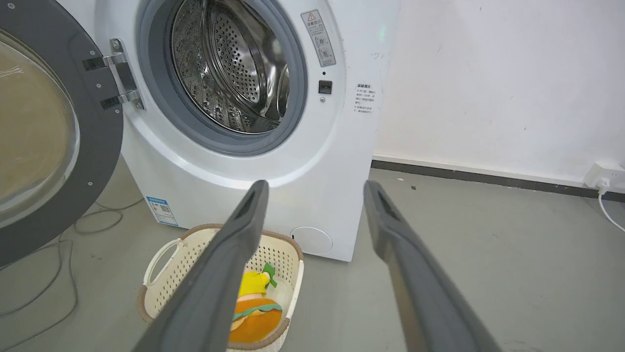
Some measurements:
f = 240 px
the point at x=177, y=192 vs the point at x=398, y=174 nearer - The point at x=177, y=192.
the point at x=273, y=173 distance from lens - 53.7cm.
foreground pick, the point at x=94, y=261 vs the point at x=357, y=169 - The point at x=357, y=169.
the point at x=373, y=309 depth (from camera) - 56.9cm.
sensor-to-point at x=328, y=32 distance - 35.7cm.
